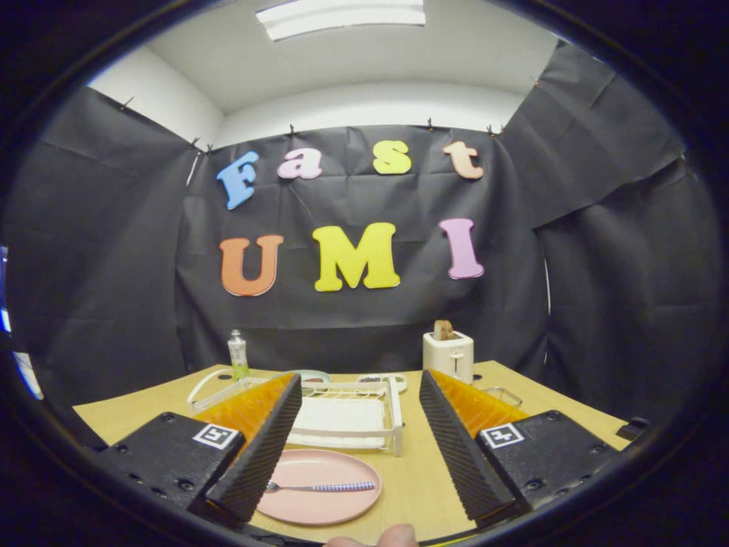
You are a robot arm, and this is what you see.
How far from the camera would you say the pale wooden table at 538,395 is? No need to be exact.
Somewhere near 0.41 meters.
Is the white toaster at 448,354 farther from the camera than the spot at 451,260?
No.
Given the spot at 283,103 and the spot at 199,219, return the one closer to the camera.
The spot at 199,219 is the nearer one.
